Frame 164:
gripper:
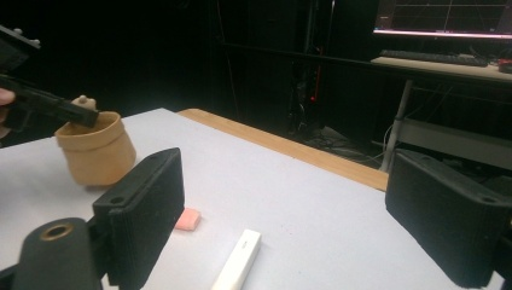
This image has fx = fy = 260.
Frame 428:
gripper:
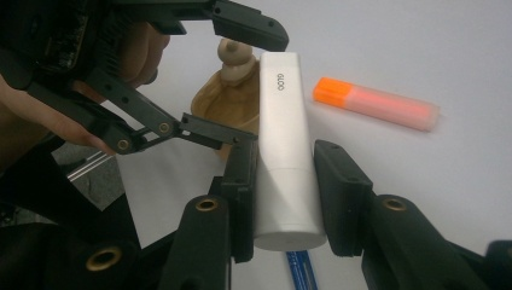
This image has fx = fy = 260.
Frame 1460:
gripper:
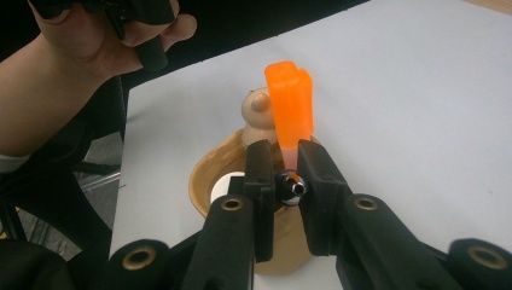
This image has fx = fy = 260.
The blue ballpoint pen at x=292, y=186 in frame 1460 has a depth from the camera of 3.3 inches.
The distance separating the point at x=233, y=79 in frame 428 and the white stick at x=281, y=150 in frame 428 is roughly 5.7 inches.
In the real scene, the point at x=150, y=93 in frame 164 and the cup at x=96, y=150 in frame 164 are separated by 40.2 inches, point to point.
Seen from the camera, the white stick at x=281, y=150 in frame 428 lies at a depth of 3.2 inches.
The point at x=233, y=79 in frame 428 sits 8.4 inches from the camera.
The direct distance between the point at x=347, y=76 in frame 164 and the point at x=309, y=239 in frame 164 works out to 68.8 inches.
